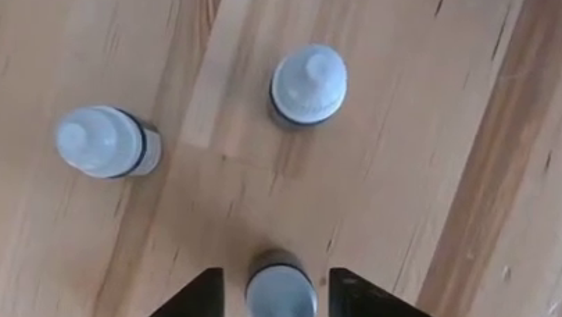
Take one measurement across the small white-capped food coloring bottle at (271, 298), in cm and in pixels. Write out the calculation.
Actual span ≈ 1.8 cm
Endpoints: (246, 298), (317, 298)
Span in pixels = 317 − 246 = 71 px
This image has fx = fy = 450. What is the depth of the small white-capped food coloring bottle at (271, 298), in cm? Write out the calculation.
Distance from the camera = focal length × actual span / span in pixels = 450 × 1.8 / 71 = 11.4 cm
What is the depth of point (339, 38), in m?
0.136
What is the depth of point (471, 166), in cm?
13.8
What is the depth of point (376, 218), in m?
0.141
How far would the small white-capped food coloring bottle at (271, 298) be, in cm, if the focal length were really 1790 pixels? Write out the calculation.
Distance from the camera = focal length × actual span / span in pixels = 1790 × 1.8 / 71 = 45.4 cm
